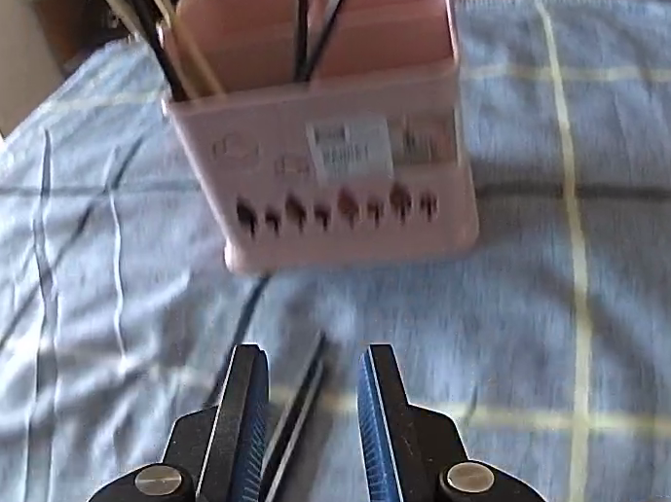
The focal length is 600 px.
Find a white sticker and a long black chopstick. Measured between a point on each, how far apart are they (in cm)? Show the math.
White sticker: at (352, 147), depth: about 28.7 cm
Long black chopstick: at (303, 11), depth: about 24.4 cm
Offset across the image: about 5.8 cm
Depth offset = 28.7 - 24.4 = 4.3 cm
Total distance = sqrt(offset across the image^2 + depth offset^2) = sqrt(5.8^2 + 4.3^2) = 7.2 cm
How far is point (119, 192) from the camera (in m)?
0.444
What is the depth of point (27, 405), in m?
0.296
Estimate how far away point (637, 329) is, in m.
0.244
